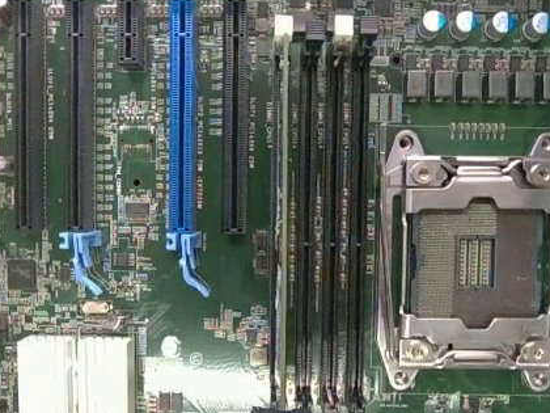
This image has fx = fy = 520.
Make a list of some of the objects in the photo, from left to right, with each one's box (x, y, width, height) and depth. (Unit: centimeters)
- cylindrical capacitor: [449, 10, 28, 31]; 19.4 cm
- cylindrical capacitor: [483, 12, 28, 30]; 19.4 cm
- cylindrical capacitor: [521, 12, 29, 31]; 19.4 cm

